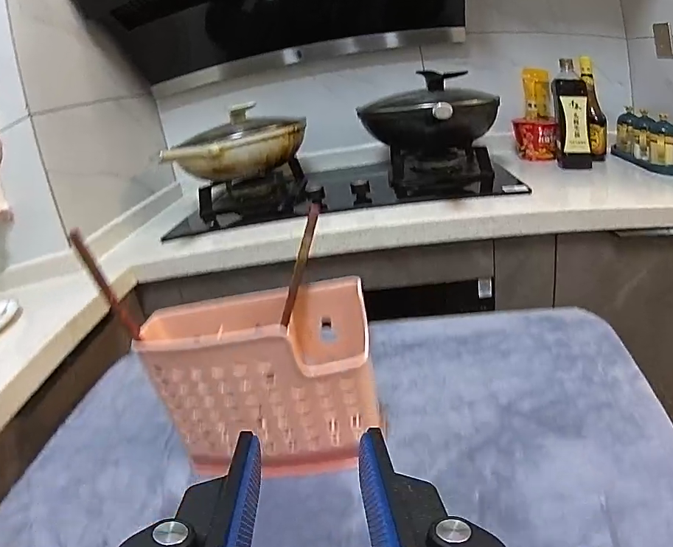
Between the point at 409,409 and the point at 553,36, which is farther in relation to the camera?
the point at 553,36

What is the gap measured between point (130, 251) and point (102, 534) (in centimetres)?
69.5

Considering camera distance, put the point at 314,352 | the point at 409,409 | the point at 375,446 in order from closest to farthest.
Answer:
the point at 375,446 → the point at 314,352 → the point at 409,409

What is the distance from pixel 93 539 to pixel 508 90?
53.59 inches

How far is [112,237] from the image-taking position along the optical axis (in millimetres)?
980

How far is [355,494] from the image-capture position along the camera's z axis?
338mm

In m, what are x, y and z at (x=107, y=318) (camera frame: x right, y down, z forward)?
(-0.406, 0.071, 0.740)

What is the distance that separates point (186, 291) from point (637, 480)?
79.6 centimetres

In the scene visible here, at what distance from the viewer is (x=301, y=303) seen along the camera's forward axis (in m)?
0.375

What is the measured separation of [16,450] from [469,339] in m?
0.612

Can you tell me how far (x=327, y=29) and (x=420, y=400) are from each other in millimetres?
1008

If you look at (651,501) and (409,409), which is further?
(409,409)

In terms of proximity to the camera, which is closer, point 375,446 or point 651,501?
point 375,446

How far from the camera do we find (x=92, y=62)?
943 millimetres

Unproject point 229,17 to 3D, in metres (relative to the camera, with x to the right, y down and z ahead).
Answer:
(-0.261, -0.675, 1.031)

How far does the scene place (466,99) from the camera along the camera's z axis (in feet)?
2.796

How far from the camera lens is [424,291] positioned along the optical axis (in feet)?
2.684

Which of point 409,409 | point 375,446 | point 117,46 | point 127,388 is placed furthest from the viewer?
point 117,46

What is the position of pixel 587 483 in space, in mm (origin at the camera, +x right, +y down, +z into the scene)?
(202, 157, 293)

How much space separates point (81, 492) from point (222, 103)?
3.785 feet

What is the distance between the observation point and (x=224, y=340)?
319 millimetres

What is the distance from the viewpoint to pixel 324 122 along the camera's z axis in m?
1.273

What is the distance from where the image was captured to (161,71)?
3.756 feet
